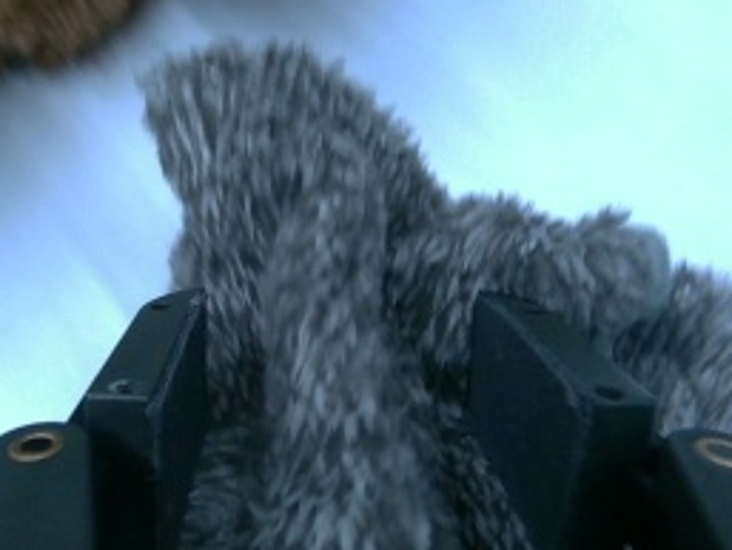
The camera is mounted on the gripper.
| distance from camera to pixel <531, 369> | 87 mm |
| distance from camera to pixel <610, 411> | 74 mm |
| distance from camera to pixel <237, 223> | 116 mm |
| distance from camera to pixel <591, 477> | 76 mm |
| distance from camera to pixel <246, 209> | 116 mm |
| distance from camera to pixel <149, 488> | 69 mm |
